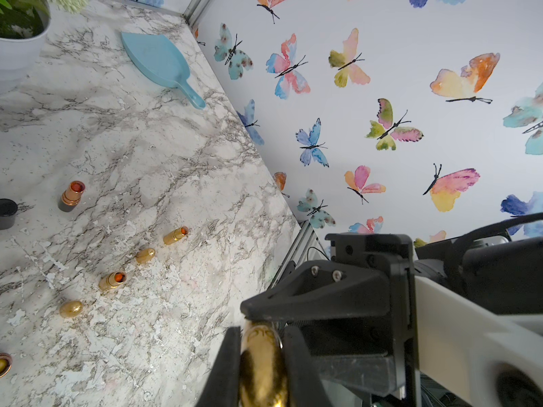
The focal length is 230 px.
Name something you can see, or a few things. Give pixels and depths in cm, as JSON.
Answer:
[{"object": "loose gold caps", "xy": [71, 308], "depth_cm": 25.2}]

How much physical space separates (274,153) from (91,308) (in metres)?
0.642

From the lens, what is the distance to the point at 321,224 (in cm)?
84.4

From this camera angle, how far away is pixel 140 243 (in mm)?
367

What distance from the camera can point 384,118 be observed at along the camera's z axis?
63.3cm

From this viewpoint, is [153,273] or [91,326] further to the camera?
[153,273]

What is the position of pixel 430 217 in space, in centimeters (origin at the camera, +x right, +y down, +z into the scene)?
(45.5, 3.9, 68.8)

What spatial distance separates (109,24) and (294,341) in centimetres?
64.1

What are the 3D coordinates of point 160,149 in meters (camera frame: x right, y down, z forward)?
(-0.229, -0.102, 0.454)

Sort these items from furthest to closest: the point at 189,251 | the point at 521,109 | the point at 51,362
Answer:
the point at 521,109, the point at 189,251, the point at 51,362

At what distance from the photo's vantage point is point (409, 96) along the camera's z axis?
59.3cm

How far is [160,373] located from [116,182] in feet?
0.951

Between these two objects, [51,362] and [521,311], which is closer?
[521,311]

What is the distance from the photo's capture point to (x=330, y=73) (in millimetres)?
639

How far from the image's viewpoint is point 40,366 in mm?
239

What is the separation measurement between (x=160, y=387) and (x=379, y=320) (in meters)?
0.355

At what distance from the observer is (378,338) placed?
127 millimetres

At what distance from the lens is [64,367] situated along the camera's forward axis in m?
0.253
